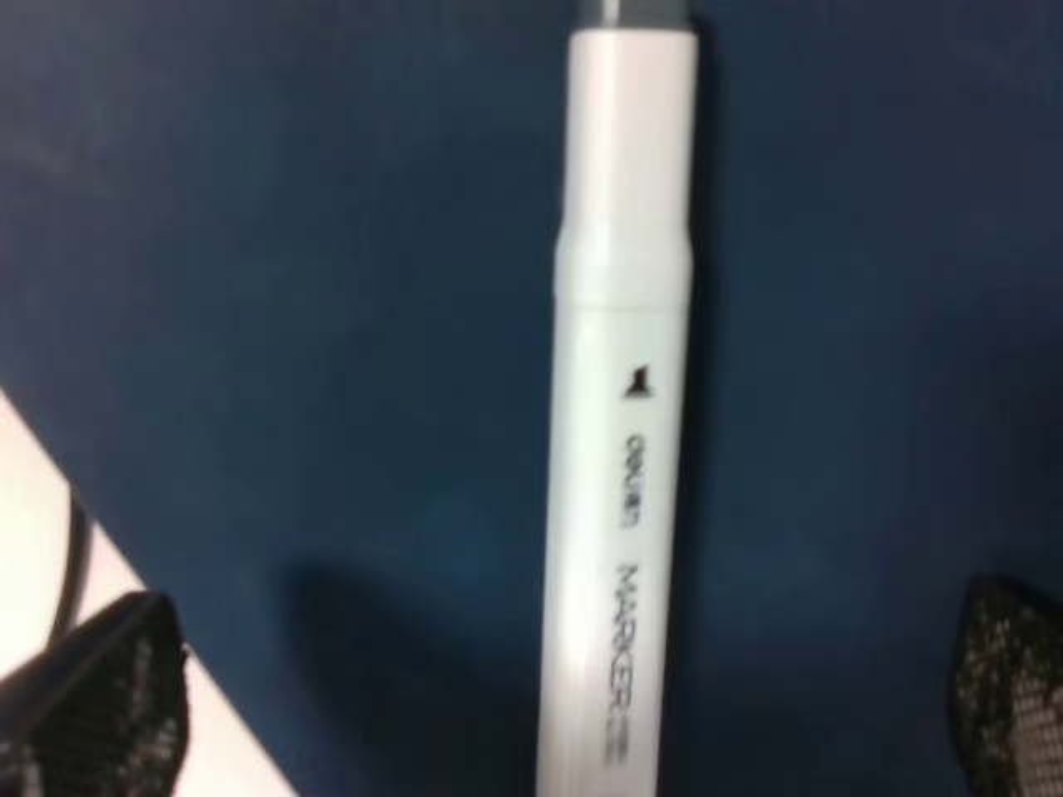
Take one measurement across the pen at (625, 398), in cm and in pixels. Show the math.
Actual size: about 1.6 cm
Edges: (551, 396), (682, 401)
Apparent size = sqrt((682 - 551)^2 + (401 - 396)^2) = 131 px
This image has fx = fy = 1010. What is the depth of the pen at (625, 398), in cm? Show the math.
Depth = focal length * actual size / apparent size = 1010 * 1.6 / 131 = 12.3 cm
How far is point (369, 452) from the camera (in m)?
0.14
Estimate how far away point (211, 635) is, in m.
0.15
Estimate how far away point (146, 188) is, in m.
0.13
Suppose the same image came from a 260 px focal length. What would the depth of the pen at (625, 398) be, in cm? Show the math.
Depth = focal length * actual size / apparent size = 260 * 1.6 / 131 = 3.2 cm
